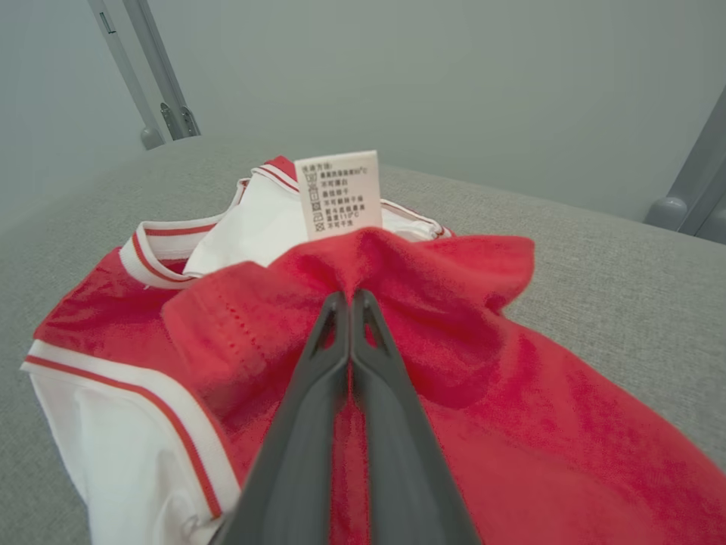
The camera sees the spot at pixel (x=453, y=96) at a depth of fifty-five centimetres.
Comparing the spot at pixel (x=547, y=210) with the white care label seen at (x=338, y=192), the nearer to the camera is the white care label seen at (x=338, y=192).
The range offset of the spot at pixel (x=666, y=63) beyond the spot at pixel (x=90, y=489) is twenty-eight centimetres.
As the crow flies, the white care label seen at (x=338, y=192) to the spot at pixel (x=547, y=210) is twenty-three centimetres.
The depth at the spot at pixel (x=462, y=162) is sixty-one centimetres.
From the lens, the spot at pixel (x=74, y=391) is about sixteen centimetres away.
Between the spot at pixel (x=74, y=391) and the spot at pixel (x=666, y=63), the distance is sixty centimetres.
Going straight from the spot at pixel (x=90, y=489) to the spot at pixel (x=462, y=162) covers sixty centimetres.
